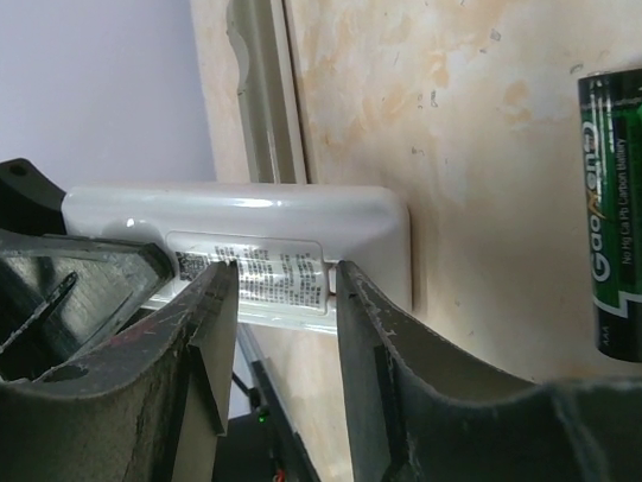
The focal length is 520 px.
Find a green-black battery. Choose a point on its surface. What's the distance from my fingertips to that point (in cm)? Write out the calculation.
Where the fingertips would meet: at (283, 271), depth ~ 14.9 cm
Green-black battery: at (623, 167), depth ~ 7.1 cm
Forward = object depth - fingertip depth = 7.1 - 14.9 = -7.8 cm
Right of the fingertips ~ 5.0 cm
Down from the fingertips ~ -2.5 cm
Straight-line distance = sqrt(forward**2 + right**2 + down**2) = sqrt((-7.8)**2 + 5.0**2 + (-2.5)**2) = 9.6 cm
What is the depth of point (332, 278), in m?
0.152
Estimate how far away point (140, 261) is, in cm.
17.0
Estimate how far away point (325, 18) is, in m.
0.194
